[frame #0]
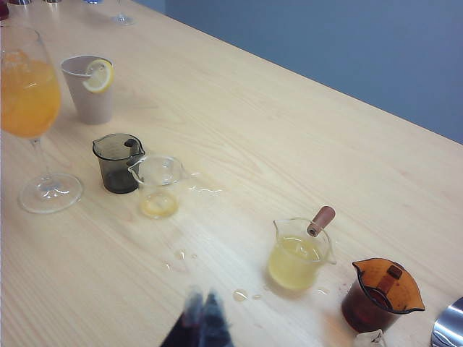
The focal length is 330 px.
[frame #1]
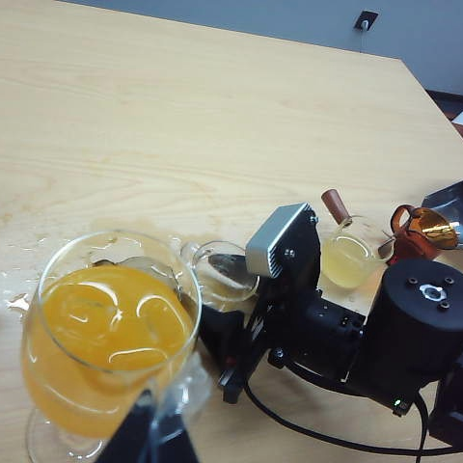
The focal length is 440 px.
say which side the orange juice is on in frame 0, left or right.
Left.

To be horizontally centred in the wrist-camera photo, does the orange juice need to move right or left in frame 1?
Right.

